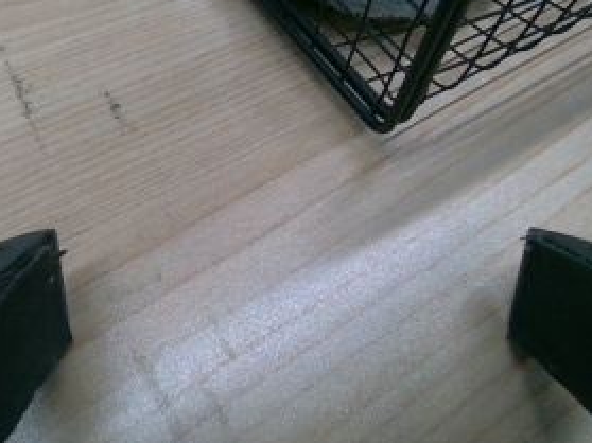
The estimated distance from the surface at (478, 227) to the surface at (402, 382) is 4 cm.
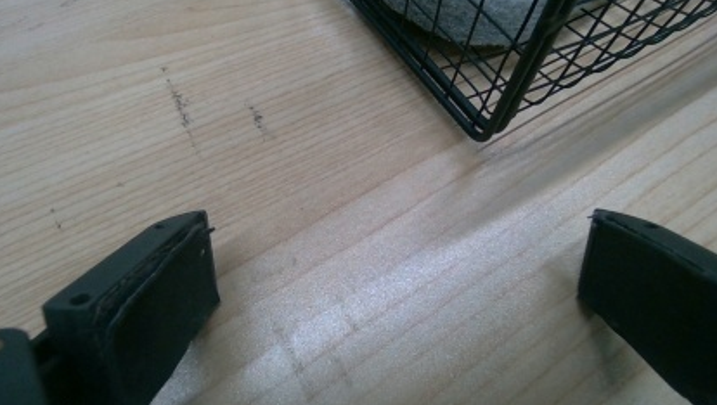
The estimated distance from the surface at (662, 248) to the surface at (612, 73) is 9 cm.
